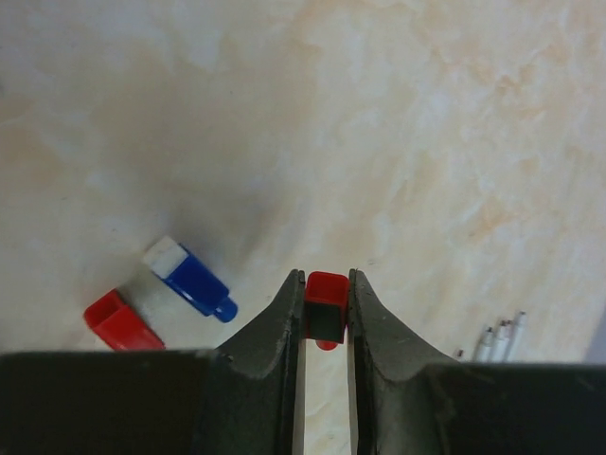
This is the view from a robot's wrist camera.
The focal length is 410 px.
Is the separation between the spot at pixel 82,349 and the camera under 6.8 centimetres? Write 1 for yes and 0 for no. 0
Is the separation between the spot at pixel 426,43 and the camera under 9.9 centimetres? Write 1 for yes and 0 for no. 0
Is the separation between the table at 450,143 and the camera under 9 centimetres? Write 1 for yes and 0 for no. 0
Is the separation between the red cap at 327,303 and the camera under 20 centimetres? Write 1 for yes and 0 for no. 1
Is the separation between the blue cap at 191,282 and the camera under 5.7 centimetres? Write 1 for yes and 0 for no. 0
